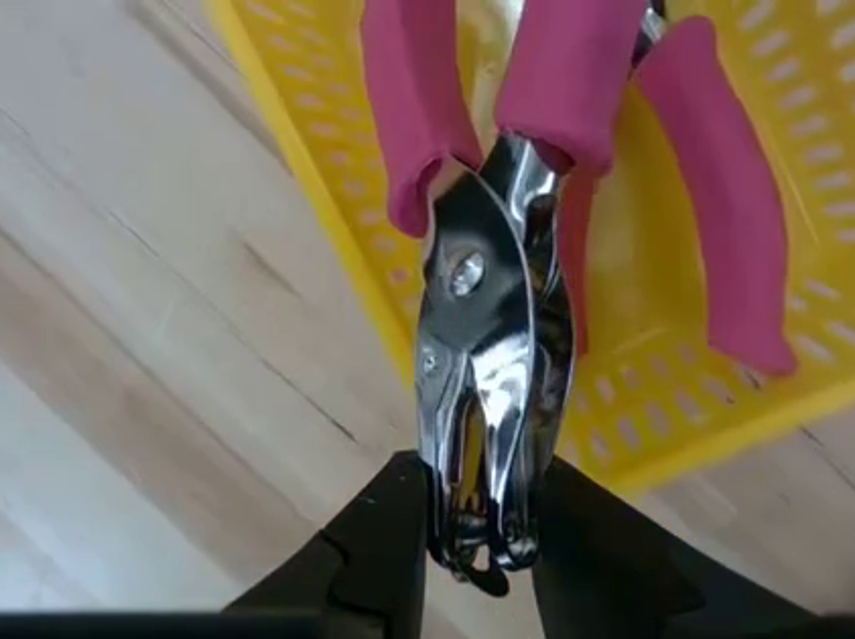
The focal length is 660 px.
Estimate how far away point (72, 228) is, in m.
0.205
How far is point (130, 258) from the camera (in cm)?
20.4
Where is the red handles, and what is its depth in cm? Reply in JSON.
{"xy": [719, 203], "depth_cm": 13.2}
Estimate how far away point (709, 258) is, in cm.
13.6
